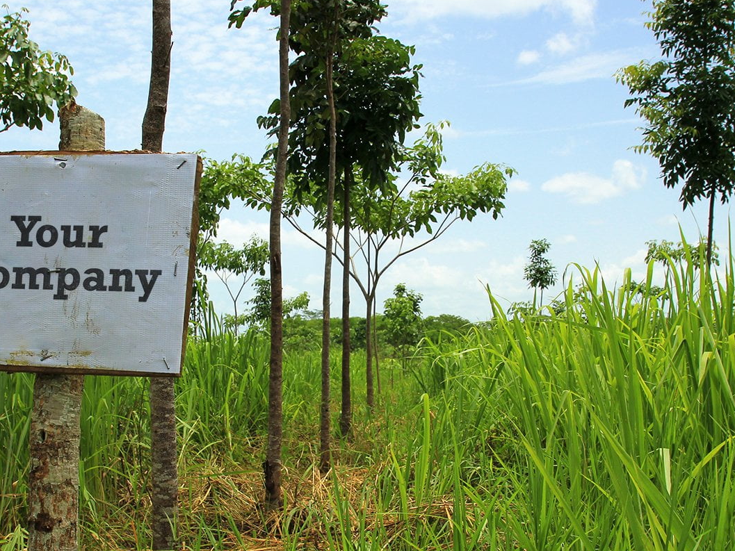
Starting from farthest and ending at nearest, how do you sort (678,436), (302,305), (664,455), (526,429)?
(302,305), (526,429), (678,436), (664,455)

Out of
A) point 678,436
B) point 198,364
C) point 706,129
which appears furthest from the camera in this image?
point 706,129

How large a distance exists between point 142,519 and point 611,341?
1996 millimetres

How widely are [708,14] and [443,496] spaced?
14195mm

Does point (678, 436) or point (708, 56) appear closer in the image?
point (678, 436)

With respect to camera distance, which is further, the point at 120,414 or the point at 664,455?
the point at 120,414

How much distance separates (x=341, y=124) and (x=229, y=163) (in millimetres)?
3920

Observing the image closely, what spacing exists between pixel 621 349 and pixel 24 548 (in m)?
2.18

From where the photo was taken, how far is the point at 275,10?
4.23 meters

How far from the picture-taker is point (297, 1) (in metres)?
3.95

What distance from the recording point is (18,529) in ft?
7.84

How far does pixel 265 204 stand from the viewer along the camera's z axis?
734 centimetres

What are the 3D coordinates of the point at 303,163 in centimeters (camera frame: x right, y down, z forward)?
(-47, -81, 514)

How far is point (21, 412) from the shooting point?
9.08 feet

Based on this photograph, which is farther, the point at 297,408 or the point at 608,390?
the point at 297,408

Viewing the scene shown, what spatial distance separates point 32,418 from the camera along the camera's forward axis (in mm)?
1388

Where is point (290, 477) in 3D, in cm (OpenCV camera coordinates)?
(-40, 105, 353)

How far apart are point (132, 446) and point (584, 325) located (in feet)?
6.82

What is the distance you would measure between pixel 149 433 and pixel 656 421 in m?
2.26

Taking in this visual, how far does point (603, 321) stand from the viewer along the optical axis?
110 inches

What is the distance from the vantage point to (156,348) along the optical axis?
1368 mm

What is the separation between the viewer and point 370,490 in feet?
9.65

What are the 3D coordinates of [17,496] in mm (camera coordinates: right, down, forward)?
(-1357, 856, 2619)
